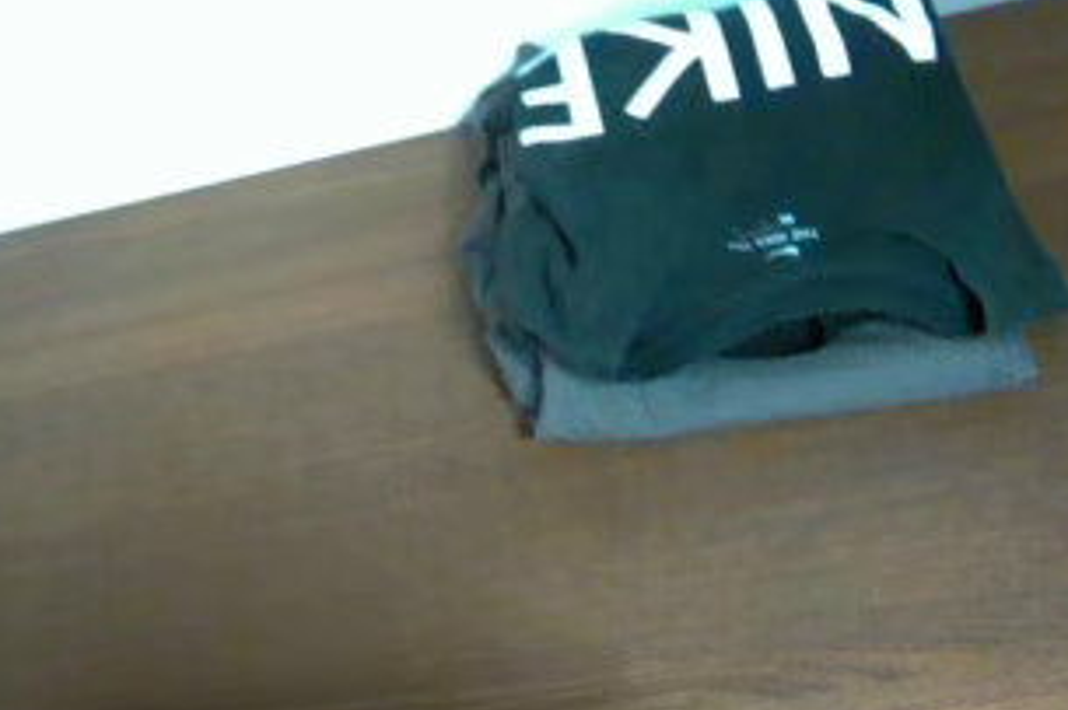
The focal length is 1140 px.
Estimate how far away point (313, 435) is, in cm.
66.9
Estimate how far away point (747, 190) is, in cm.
60.0
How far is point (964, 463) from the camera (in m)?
0.58
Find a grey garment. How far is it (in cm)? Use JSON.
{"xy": [887, 365], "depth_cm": 58.1}
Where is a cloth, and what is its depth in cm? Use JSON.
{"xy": [747, 197], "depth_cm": 59.8}
